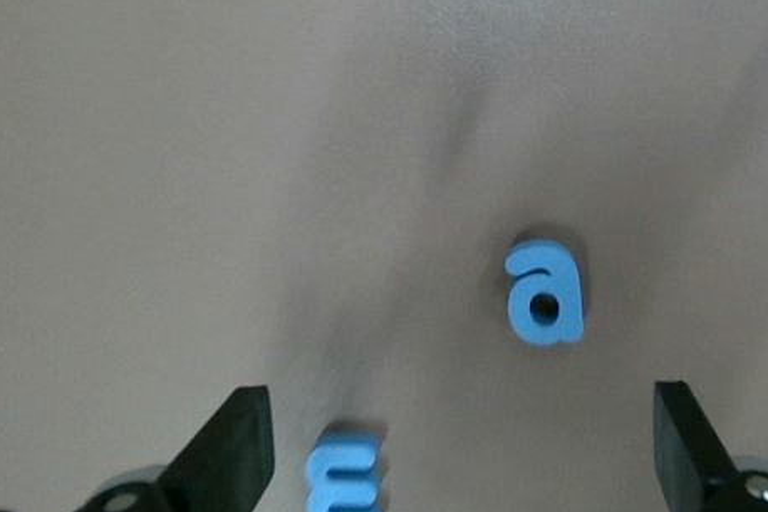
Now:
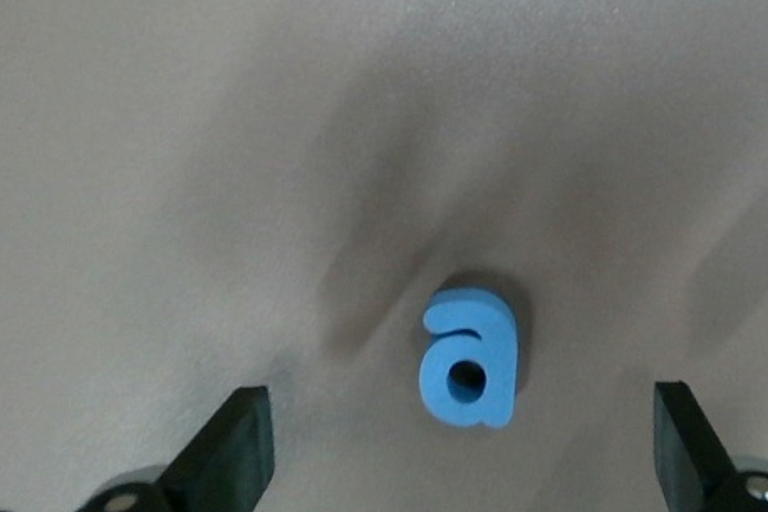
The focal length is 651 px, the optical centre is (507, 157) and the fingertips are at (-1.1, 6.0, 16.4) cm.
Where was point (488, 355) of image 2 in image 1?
[558, 287]
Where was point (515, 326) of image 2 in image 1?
[576, 263]
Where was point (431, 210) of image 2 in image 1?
[501, 181]
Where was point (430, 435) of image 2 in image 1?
[521, 355]
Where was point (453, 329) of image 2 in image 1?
[529, 270]
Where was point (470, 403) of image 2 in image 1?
[549, 326]
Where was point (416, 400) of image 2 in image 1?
[508, 328]
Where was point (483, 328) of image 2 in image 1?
[552, 266]
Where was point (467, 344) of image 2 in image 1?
[541, 281]
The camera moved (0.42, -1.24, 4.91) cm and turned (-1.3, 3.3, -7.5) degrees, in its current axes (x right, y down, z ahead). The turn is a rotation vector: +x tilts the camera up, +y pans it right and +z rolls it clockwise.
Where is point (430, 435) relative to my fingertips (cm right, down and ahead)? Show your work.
Match in image 1: (521, 355)
Lens distortion: small
Corrected for the turn = (521, 355) rotated by (1.3, -3.3, 7.5) degrees = (459, 337)
Disparity in y = 337 - 435 = -98 px
Pixels from centre = 337 - 157 = 180 px
Depth = (focal length * move down - pixels from centre * move ahead) / disparity = (651 * (-1.24) - 180 * 4.91) / (-98) = (-807.24 - 883.8) / (-98) = -1691.04 / (-98) = 17.3 cm
Right of the camera = (x - centre x) * depth / focal length = (430 - 507) * 17.3 / 651 = -2.0 cm
Down from the camera = (y - centre y) * depth / focal length = (435 - 157) * 17.3 / 651 = 7.4 cm
Offset = (right, down, depth) - fingertips = (-2.0, 7.4, 17.3) - (-1.1, 6.0, 16.4) = (-0.9, 1.4, 0.9) cm
Between the fingers? maybe
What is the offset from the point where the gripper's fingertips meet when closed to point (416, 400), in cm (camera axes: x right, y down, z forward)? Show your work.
Match in image 1: (508, 328)
Lens distortion: small
Corrected for the turn = (508, 328) rotated by (1.3, -3.3, 7.5) degrees = (449, 309)
Disparity in y = 309 - 400 = -91 px
Pixels from centre = 309 - 157 = 152 px
Depth = (focal length * move down - pixels from centre * move ahead) / disparity = (651 * (-1.24) - 152 * 4.91) / (-91) = (-807.24 - 746.32) / (-91) = -1553.56 / (-91) = 17.1 cm
Right of the camera = (x - centre x) * depth / focal length = (416 - 507) * 17.1 / 651 = -2.4 cm
Down from the camera = (y - centre y) * depth / focal length = (400 - 157) * 17.1 / 651 = 6.4 cm
Offset = (right, down, depth) - fingertips = (-2.4, 6.4, 17.1) - (-1.1, 6.0, 16.4) = (-1.3, 0.4, 0.7) cm
Between the fingers? maybe
